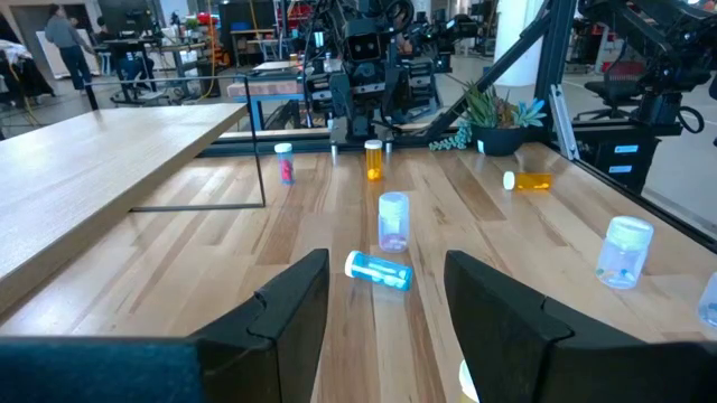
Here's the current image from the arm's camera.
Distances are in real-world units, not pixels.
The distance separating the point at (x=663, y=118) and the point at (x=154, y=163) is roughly 90.4 cm.
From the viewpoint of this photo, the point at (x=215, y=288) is 36.3 cm away.
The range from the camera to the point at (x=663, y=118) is 72.5 cm.
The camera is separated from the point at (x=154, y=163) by 26.4 cm.
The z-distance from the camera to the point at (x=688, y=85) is 69.4 cm.
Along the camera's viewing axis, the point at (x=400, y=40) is 61.1 cm out.
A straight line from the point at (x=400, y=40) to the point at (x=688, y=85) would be 57.4 cm long.
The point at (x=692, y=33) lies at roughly 66.4 cm from the camera.
